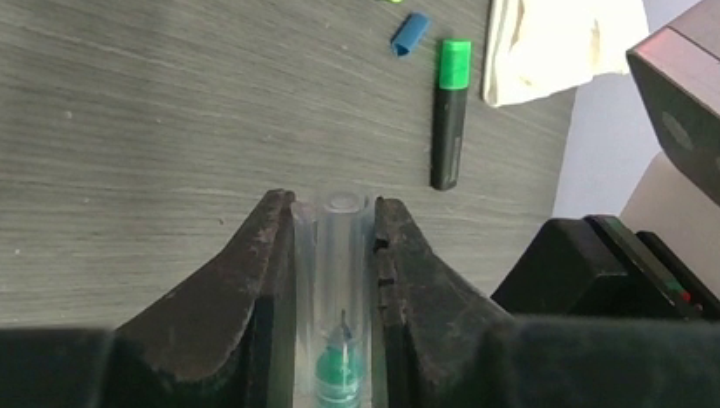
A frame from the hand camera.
distance from camera to the point at (x=190, y=11)? I need it in cm. about 31.6cm
How long would a straight line from the point at (x=686, y=220) to the point at (x=562, y=7) be? I need it in cm. about 48.9cm
camera to the point at (x=342, y=312) distance pls
I need it in cm. about 13.9cm
Taking depth into account, what's the distance between the point at (x=332, y=61) and the point at (x=190, y=11)? I need it in cm. about 10.9cm
What distance separates the point at (x=332, y=61) from the camera? I need it in cm. about 40.8cm
